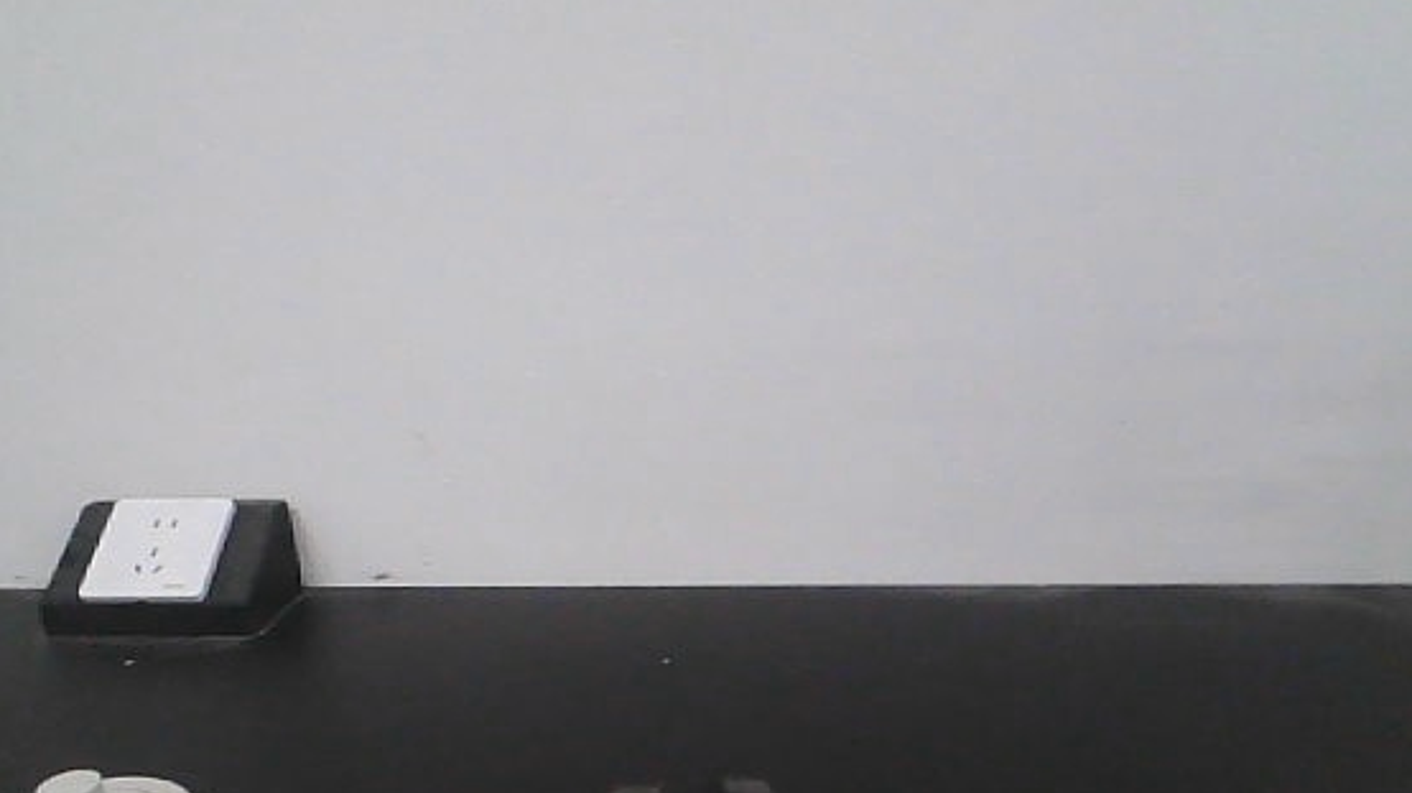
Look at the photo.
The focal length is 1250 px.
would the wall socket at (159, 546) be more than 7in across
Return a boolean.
false
